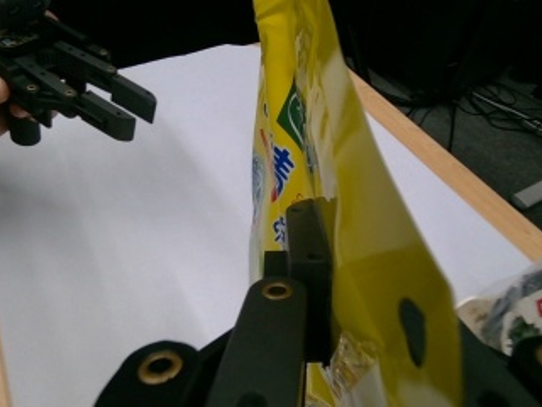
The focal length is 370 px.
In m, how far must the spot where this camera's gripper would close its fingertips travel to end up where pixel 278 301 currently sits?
0.04

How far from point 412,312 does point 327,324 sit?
0.03 metres

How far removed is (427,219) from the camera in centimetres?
43.8

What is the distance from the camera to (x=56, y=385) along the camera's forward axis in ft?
1.00

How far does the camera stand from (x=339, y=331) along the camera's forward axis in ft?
0.26

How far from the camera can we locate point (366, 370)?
6.9 centimetres

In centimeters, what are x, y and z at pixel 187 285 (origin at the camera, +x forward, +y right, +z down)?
(36.5, -8.2, 8.1)

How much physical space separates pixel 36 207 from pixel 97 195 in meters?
0.06

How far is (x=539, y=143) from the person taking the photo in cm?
162.5

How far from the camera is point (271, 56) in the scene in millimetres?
129

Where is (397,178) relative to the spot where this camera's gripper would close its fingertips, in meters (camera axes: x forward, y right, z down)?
(0.365, 0.152, -0.039)

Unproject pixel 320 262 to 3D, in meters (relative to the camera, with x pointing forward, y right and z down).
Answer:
(0.082, 0.011, 0.013)

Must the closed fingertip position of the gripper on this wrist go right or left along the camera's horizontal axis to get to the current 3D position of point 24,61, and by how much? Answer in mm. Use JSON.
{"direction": "left", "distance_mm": 189}

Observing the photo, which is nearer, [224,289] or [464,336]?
[464,336]

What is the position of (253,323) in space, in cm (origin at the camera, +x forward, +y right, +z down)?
(6.5, -0.3, 2.1)

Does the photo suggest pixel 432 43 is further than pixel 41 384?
Yes

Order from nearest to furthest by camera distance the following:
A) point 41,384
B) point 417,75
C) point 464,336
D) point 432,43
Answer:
point 464,336
point 41,384
point 432,43
point 417,75

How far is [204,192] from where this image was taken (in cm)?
43.8

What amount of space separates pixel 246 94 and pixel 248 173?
164 millimetres

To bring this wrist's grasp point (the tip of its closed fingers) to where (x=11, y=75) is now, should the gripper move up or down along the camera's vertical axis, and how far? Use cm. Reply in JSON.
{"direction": "up", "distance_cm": 9.4}

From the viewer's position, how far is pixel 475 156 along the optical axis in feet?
5.02

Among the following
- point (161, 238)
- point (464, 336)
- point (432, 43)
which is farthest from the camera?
point (432, 43)

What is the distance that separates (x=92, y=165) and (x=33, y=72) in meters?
0.20

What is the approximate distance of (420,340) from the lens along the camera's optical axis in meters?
0.06

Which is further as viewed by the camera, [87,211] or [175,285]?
[87,211]

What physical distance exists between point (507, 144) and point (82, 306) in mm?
1790

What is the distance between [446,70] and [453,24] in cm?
20.4
